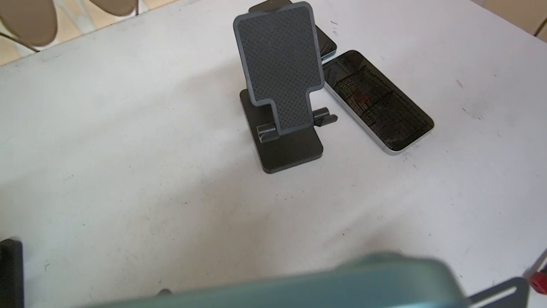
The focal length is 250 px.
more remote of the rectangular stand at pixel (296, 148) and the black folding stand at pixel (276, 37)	The rectangular stand
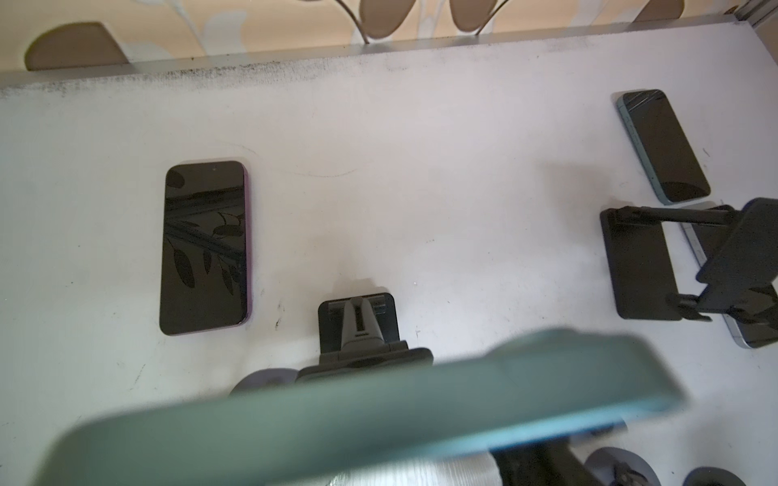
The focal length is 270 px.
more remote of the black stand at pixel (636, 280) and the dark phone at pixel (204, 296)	The black stand
